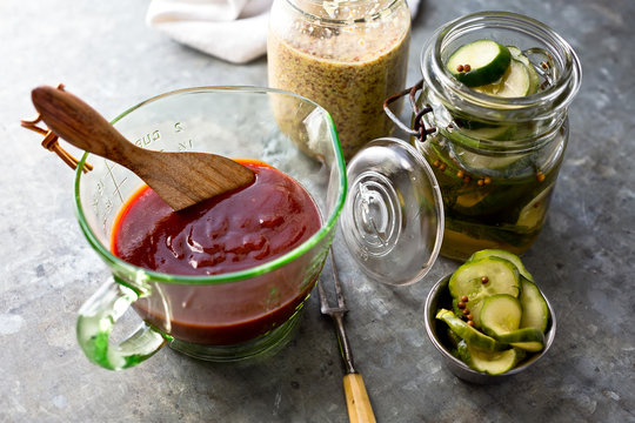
Q: Distance of the wooden spoon @ (144,162) relative to the jar lid @ (393,213)?
A: The estimated distance from the wooden spoon @ (144,162) to the jar lid @ (393,213) is 144 millimeters.
Q: Tell me the distance from the viewpoint to the glass measuring cup @ (221,296).
A: From the viewpoint of this photo, the glass measuring cup @ (221,296) is 524 millimeters away.
Q: distance from camera to pixel (422,350)?
A: As far as I can tell, pixel (422,350) is 602 millimeters from the camera.
